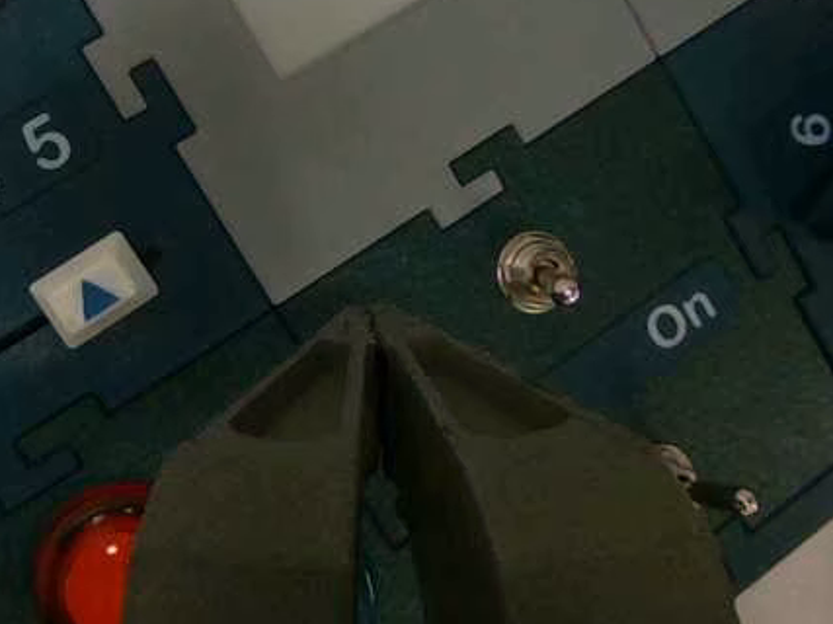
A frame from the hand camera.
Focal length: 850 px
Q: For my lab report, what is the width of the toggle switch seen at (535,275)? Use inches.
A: Roughly 0.7in.
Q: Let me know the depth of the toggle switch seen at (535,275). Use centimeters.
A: About 17.2cm from the camera.
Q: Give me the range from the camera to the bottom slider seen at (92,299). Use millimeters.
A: Roughly 143mm.
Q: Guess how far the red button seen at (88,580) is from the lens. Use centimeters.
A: Depth: 14.7cm.
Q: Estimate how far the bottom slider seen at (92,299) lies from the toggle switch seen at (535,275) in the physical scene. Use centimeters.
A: My estimate is 8.8cm.
